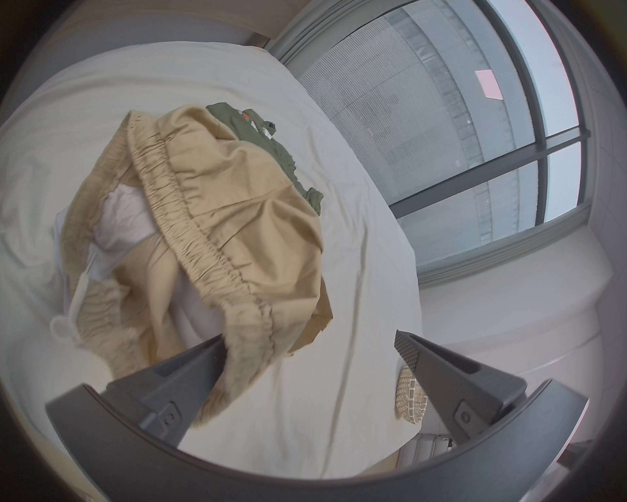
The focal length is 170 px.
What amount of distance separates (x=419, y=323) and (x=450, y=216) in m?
1.097

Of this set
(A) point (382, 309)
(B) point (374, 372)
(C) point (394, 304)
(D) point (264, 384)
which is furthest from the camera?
(C) point (394, 304)

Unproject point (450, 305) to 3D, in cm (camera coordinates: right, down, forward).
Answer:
(157.9, 62.3, 158.0)

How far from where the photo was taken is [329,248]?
0.419 m

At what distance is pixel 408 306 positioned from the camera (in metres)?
0.834

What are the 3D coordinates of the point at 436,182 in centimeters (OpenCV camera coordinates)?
(109.6, -61.2, 123.9)

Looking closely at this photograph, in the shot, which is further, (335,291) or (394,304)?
(394,304)

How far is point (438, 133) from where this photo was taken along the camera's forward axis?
0.943 m

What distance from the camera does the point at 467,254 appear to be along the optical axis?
1.428 meters

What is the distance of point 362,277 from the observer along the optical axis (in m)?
0.505

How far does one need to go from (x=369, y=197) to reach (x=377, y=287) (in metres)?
0.519

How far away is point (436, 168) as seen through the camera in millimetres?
1147

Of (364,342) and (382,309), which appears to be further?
(382,309)

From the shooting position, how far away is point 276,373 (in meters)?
0.220

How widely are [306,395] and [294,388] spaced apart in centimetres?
3.5

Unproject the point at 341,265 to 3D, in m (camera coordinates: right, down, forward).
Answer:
(0.072, 0.037, 0.438)

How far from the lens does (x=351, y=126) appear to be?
1097 millimetres

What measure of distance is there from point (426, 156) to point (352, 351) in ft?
4.920

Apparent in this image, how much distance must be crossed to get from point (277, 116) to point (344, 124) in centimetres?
92.5

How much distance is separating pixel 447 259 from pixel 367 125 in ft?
5.206

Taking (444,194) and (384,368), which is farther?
(444,194)

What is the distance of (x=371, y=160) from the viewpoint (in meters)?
1.267

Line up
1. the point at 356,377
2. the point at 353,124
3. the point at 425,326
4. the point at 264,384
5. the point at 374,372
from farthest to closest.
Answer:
the point at 425,326
the point at 353,124
the point at 374,372
the point at 356,377
the point at 264,384
